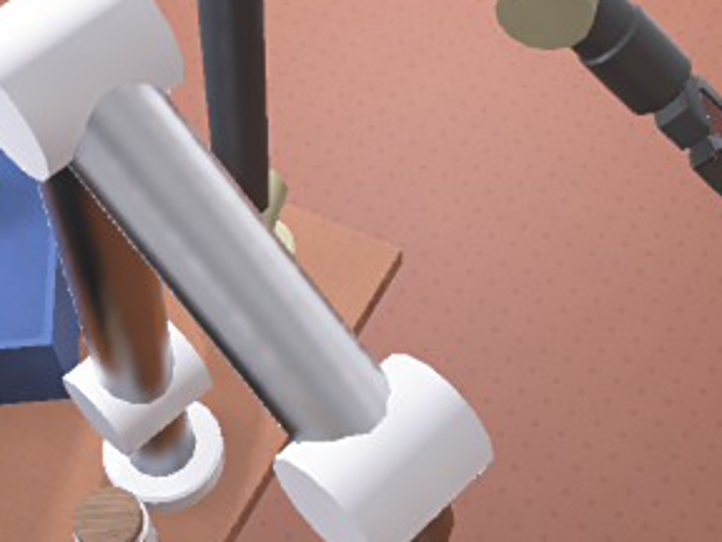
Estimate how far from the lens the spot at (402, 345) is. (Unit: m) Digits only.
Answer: 2.42
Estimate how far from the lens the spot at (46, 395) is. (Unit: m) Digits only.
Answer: 1.37
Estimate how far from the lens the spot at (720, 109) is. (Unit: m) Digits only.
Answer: 1.13
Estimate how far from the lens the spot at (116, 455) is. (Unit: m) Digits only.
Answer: 1.31
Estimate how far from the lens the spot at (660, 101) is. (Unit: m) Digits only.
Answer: 1.05
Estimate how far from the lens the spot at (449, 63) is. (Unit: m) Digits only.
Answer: 2.83
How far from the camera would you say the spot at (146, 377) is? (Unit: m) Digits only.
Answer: 1.10
